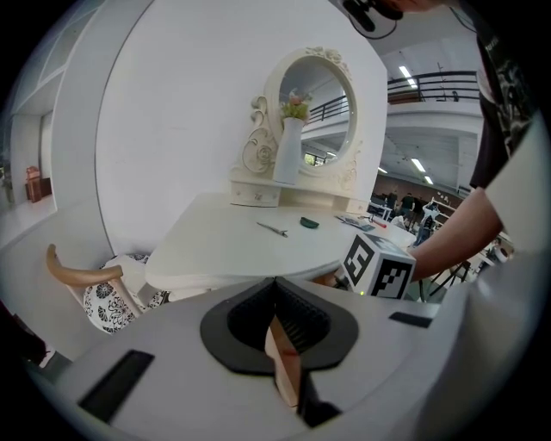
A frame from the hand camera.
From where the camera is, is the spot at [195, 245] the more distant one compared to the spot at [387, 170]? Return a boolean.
false
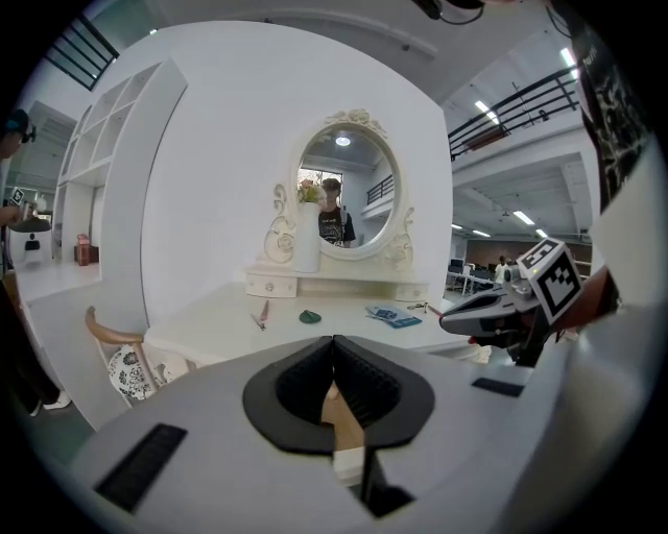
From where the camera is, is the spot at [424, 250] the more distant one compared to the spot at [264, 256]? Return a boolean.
true
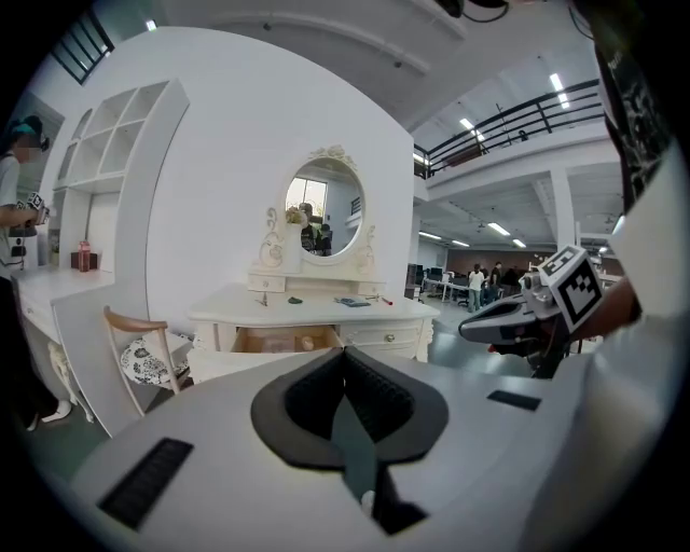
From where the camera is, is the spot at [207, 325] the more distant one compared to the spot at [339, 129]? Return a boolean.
false
